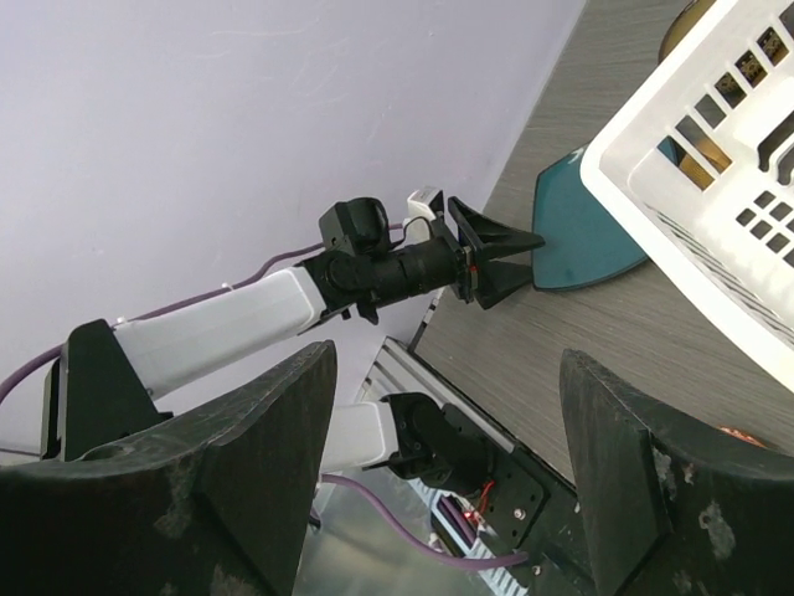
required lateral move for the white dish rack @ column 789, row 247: right
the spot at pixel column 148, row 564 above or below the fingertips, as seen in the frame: below
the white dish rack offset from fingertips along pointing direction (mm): 215
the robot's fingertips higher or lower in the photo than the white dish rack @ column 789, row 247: lower
